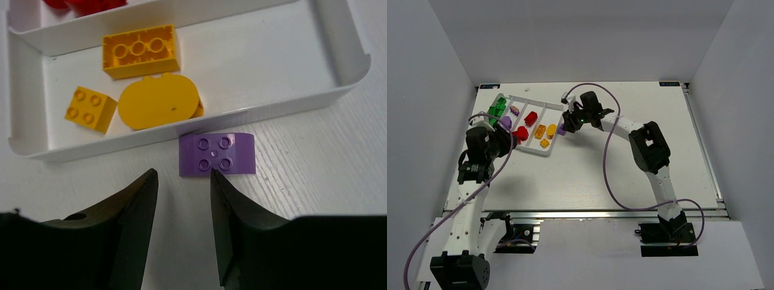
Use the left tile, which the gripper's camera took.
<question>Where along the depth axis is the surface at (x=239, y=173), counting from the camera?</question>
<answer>About 0.177 m</answer>
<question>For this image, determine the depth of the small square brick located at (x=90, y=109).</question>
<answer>About 0.200 m</answer>
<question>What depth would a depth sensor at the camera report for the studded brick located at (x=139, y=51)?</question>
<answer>About 0.206 m</answer>
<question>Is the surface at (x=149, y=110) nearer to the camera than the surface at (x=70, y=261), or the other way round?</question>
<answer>The surface at (x=70, y=261)</answer>
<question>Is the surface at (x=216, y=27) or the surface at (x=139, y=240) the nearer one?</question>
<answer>The surface at (x=139, y=240)</answer>
